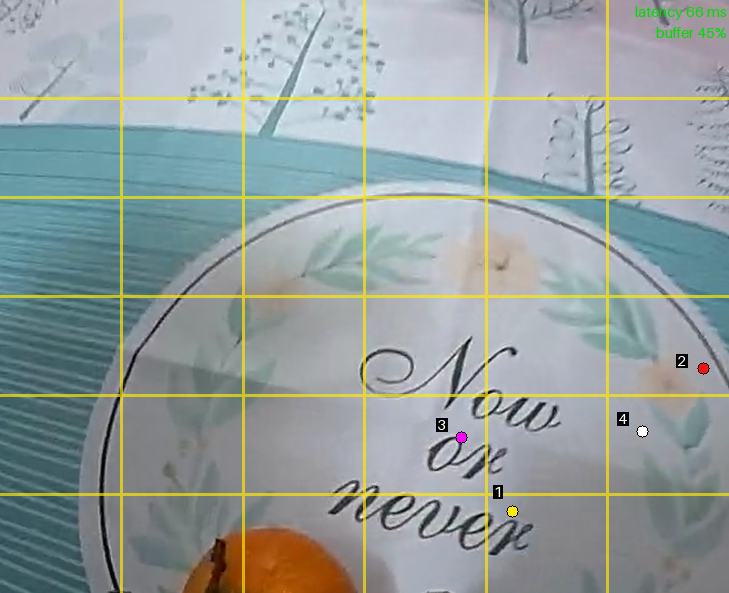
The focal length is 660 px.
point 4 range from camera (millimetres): 174
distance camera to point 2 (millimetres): 188
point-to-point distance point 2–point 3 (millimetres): 86
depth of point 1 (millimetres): 160
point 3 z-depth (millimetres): 173
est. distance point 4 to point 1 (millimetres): 48
